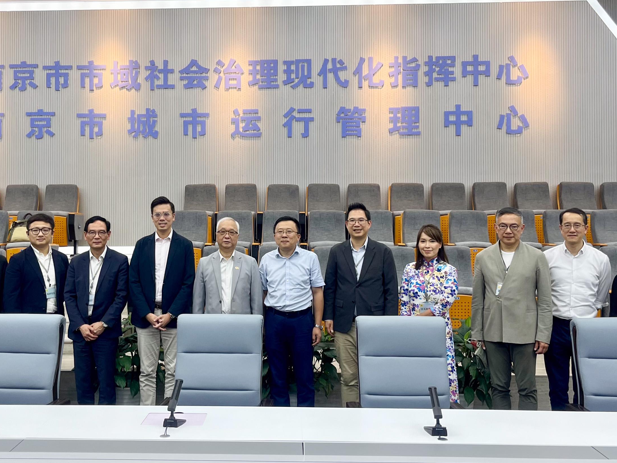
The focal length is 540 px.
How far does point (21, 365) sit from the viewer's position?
2.48 m

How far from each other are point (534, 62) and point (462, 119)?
1272 mm

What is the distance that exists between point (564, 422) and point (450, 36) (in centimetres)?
670

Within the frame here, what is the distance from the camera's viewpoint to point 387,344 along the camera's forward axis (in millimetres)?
2567

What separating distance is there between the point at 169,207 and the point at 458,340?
207cm

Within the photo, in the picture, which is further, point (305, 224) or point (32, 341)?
point (305, 224)

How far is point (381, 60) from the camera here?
7.63 m

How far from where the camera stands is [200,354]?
2.54 m

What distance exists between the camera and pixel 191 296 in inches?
133

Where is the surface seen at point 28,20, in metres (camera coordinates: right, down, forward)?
(-4.04, -3.05, 7.43)

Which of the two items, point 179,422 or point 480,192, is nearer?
point 179,422

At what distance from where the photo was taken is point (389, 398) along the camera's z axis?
98.9 inches

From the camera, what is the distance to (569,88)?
303 inches

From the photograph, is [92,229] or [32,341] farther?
[92,229]

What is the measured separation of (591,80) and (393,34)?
2793mm

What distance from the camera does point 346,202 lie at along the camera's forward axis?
7478mm

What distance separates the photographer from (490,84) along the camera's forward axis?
767 cm

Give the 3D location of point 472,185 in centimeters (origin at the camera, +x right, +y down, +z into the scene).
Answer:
(225, -64, 762)

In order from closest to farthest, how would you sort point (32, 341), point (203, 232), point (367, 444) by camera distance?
point (367, 444) < point (32, 341) < point (203, 232)

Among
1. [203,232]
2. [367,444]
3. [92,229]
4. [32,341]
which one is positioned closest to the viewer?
[367,444]

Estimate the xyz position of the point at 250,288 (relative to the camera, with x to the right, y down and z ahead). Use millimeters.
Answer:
(-357, 344, 3293)

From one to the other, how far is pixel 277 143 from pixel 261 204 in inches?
35.3

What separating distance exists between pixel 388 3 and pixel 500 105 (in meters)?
2.11
